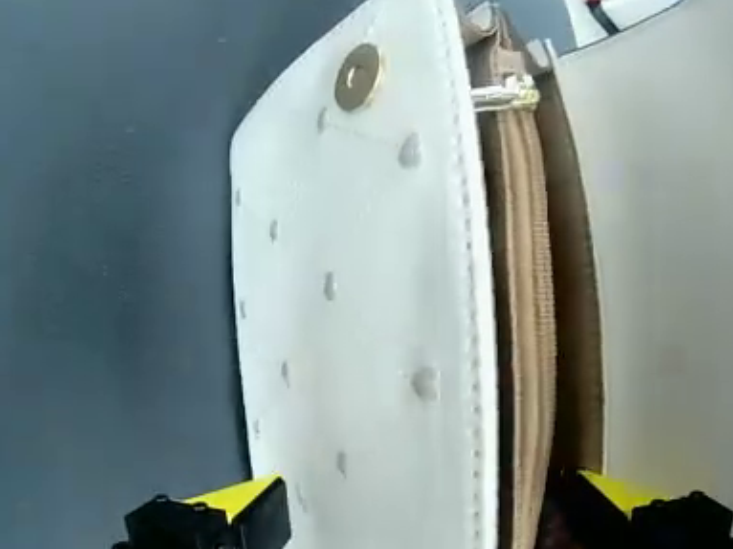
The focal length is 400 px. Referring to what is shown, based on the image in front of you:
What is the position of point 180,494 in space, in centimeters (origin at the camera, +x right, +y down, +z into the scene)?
(-9.2, 9.8, 15.6)

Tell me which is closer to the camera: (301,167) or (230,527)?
(230,527)

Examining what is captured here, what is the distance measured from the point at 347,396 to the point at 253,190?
0.324ft

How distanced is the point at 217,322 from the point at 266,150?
0.081 metres

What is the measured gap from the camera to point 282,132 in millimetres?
141

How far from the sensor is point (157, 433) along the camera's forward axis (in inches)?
6.15

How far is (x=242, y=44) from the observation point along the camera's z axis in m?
0.193

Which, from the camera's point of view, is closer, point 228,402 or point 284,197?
point 284,197

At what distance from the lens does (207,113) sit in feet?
0.599

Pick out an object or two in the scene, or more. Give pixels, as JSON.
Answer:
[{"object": "bag", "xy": [353, 335]}]

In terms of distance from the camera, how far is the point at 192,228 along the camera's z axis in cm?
17.6

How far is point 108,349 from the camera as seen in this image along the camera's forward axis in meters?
0.149

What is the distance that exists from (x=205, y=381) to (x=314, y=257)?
99mm

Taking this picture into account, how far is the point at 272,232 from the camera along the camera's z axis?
0.461 feet

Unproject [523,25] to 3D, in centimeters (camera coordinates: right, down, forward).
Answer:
(15.4, -27.8, 35.6)

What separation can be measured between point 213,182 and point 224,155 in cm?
1.5

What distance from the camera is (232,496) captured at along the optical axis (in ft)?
0.286

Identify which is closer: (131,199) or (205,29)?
(131,199)
